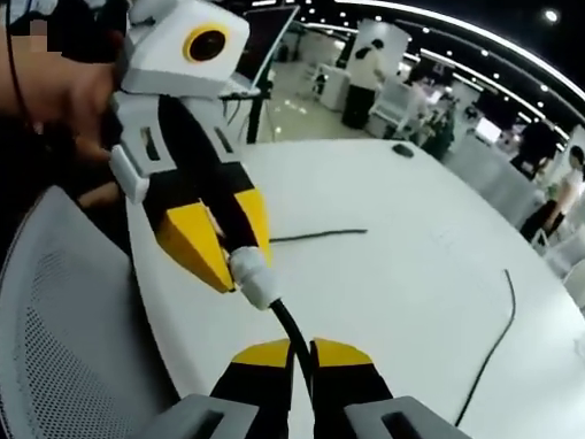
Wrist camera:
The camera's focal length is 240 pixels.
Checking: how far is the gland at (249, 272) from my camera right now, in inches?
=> 4.5 in.
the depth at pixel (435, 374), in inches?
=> 9.9 in.
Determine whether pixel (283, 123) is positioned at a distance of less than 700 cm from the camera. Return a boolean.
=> True
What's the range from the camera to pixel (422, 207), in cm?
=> 59.6 cm.
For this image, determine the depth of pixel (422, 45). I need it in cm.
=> 391.5 cm.
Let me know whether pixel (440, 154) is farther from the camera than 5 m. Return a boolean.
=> False
